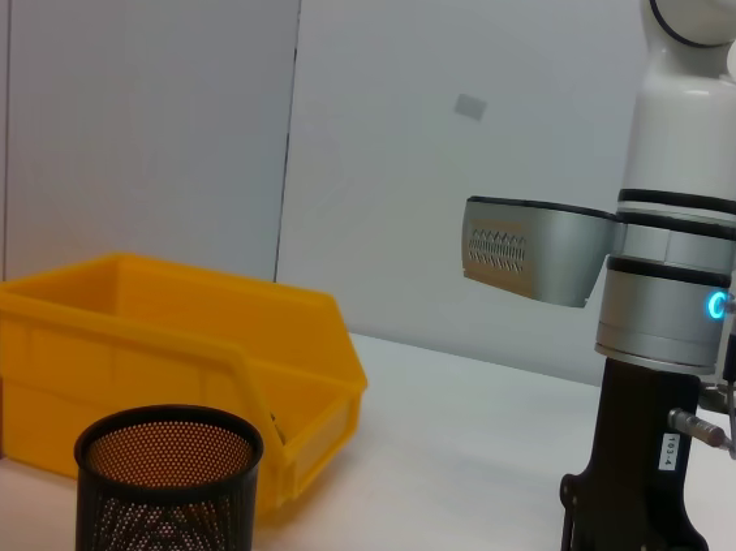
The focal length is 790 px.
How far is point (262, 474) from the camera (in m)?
0.461
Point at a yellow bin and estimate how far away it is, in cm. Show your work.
Position in the image: (112, 334)
Edges: (0, 346), (357, 415)
Span in pixels = sqrt((357 - 0)**2 + (415 - 346)**2) = 364 px
Real span ~ 23.8 cm
Depth = focal length * real span / span in pixels = 790 * 23.8 / 364 = 51.7 cm
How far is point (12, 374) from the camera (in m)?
0.511
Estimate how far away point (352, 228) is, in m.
0.871
